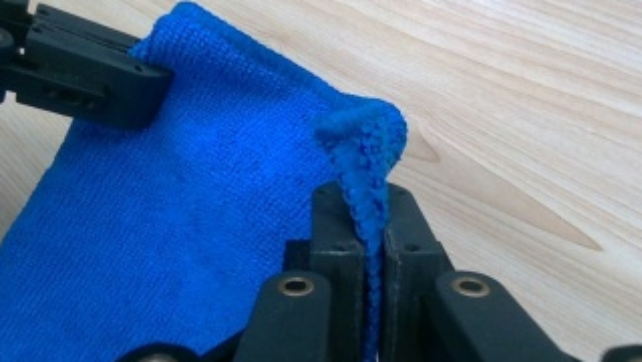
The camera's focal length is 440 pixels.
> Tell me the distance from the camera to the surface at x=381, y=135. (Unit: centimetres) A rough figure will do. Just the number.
9
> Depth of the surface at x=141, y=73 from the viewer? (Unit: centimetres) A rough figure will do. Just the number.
13
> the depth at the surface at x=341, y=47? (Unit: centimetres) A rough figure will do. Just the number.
24
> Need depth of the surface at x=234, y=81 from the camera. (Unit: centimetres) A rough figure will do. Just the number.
13
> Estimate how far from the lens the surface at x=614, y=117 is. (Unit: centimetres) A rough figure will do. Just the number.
20
